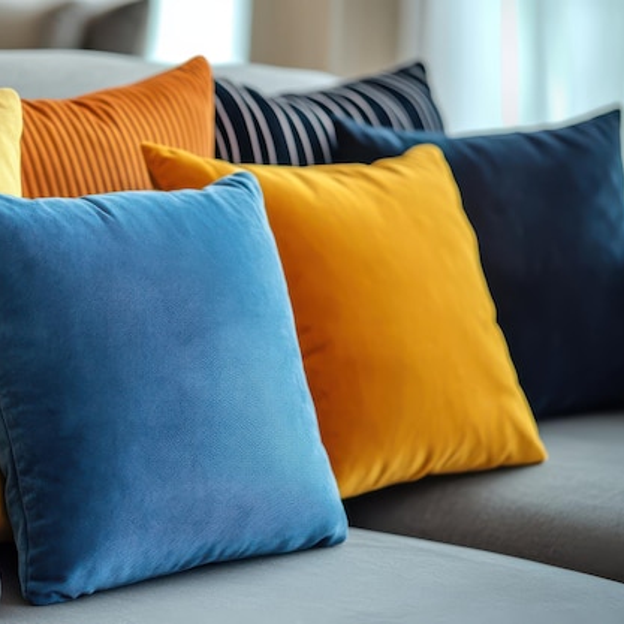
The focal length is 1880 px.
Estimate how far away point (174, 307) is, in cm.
212.1
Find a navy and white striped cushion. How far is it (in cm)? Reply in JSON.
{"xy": [316, 114], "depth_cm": 279.8}
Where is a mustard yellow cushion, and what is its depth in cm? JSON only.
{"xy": [386, 314], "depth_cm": 242.9}
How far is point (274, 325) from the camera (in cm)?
221.1
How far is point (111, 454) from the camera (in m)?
2.042
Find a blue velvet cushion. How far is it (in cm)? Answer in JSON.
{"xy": [138, 380], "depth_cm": 207.2}
